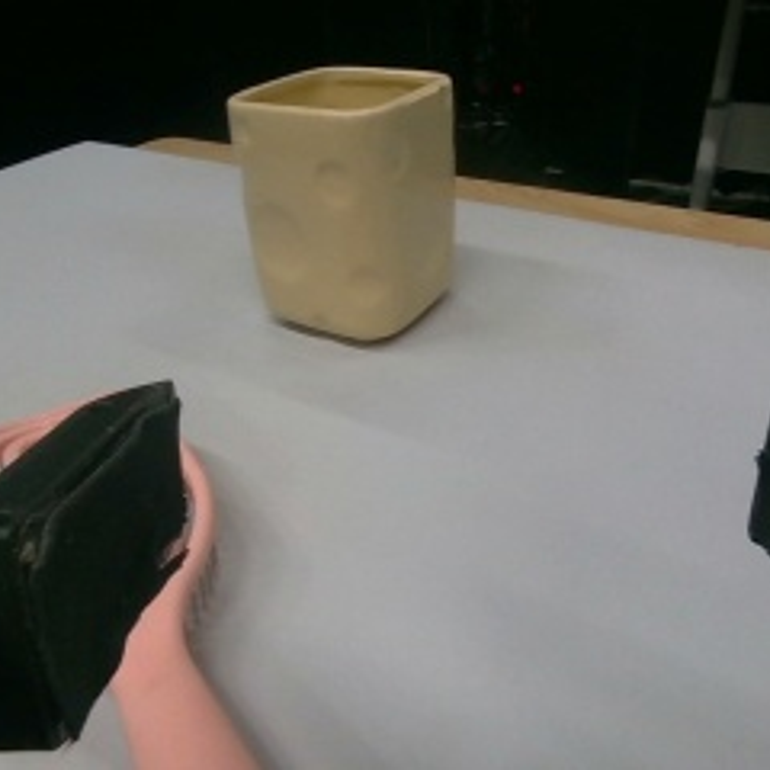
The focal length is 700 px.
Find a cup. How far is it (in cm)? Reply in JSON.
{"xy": [344, 129], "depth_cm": 27.7}
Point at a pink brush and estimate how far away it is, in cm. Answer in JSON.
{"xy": [178, 726], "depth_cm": 15.9}
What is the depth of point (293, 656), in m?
0.204
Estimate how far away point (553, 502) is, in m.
0.248
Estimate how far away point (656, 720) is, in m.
0.182
